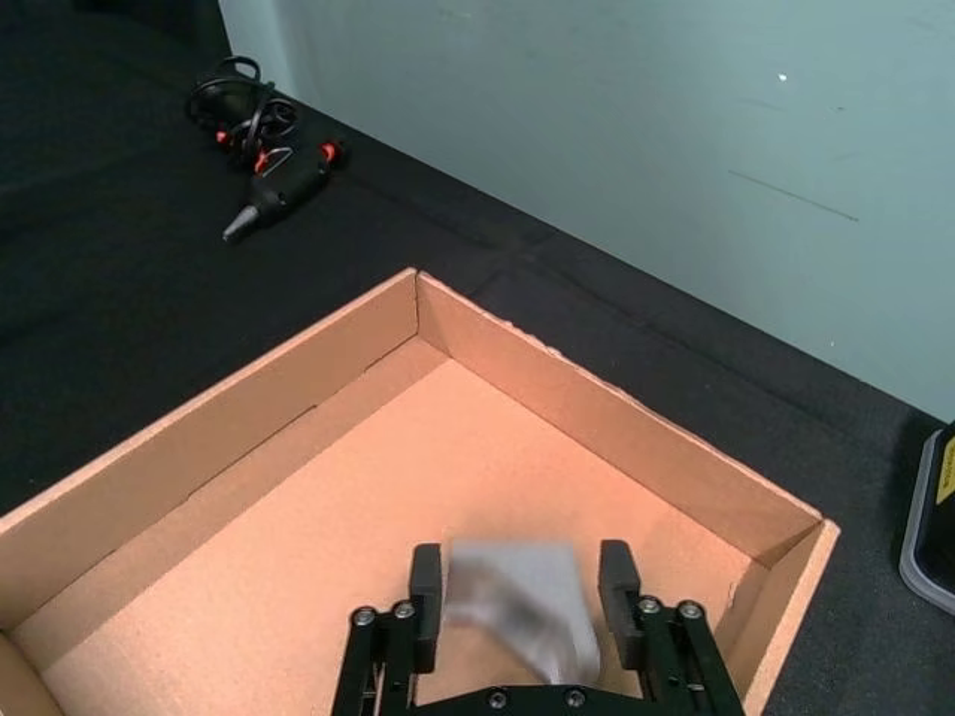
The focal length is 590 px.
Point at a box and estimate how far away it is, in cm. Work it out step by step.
Location: (187, 578)
Edges: (41, 493), (782, 491)
Span in pixels = √((782 − 41)² + (493 − 491)²) = 741 px
True span ≈ 24.7 cm
Distance from the camera = focal length × true span ÷ span in pixels = 590 × 24.7 ÷ 741 = 19.7 cm
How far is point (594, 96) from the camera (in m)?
0.615
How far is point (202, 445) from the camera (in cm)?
22.2
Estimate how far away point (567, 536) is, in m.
0.228
